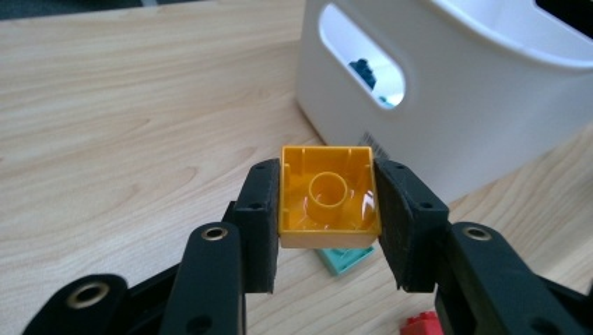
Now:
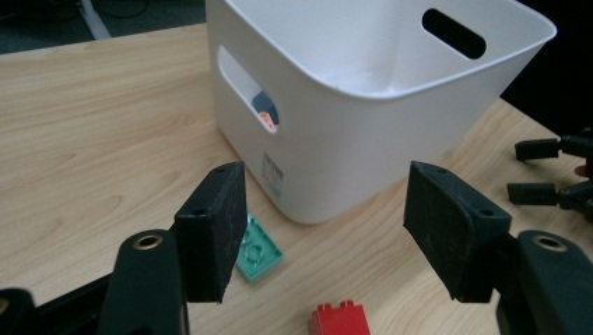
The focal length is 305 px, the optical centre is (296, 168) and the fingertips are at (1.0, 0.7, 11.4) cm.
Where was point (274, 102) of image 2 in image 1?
[406, 72]
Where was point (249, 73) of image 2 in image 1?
[370, 36]
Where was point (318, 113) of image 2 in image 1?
[475, 85]
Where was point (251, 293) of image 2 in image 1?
[336, 288]
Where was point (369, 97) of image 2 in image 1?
[563, 63]
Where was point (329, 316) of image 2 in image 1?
[434, 325]
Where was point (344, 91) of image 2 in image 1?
[531, 54]
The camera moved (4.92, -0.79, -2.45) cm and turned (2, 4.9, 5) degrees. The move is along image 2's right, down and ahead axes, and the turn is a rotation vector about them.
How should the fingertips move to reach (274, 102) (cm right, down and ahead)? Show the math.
Same point in image 1: (406, 72)
Lens distortion: small
Corrected for the turn = (406, 72) rotated by (-2, -4.9, -5) degrees = (368, 78)
Disparity in x = 368 - 274 = 94 px
Pixels from centre = 368 - 296 = 72 px
Depth = (focal length * move right - pixels from centre * move ahead) / disparity = (305 * 4.92 - 72 * (-2.45)) / 94 = (1500.6 - (-176.4)) / 94 = 1677 / 94 = 17.8 cm
Right of the camera = (x - centre x) * depth / focal length = (274 - 296) * 17.8 / 305 = -1.3 cm
Down from the camera = (y - centre y) * depth / focal length = (102 - 168) * 17.8 / 305 = -3.9 cm
Offset = (right, down, depth) - fingertips = (-1.3, -3.9, 17.8) - (1.0, 0.7, 11.4) = (-2.3, -4.6, 6.4) cm
Between the fingers? no
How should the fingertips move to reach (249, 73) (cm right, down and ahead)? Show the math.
Same point in image 1: (370, 36)
Lens distortion: small
Corrected for the turn = (370, 36) rotated by (-2, -4.9, -5) degrees = (331, 46)
Disparity in x = 331 - 249 = 82 px
Pixels from centre = 331 - 296 = 35 px
Depth = (focal length * move right - pixels from centre * move ahead) / disparity = (305 * 4.92 - 35 * (-2.45)) / 82 = (1500.6 - (-85.75)) / 82 = 1586.35 / 82 = 19.3 cm
Right of the camera = (x - centre x) * depth / focal length = (249 - 296) * 19.3 / 305 = -3.0 cm
Down from the camera = (y - centre y) * depth / focal length = (73 - 168) * 19.3 / 305 = -6.0 cm
Offset = (right, down, depth) - fingertips = (-3.0, -6.0, 19.3) - (1.0, 0.7, 11.4) = (-4.0, -6.7, 7.9) cm
Between the fingers? no
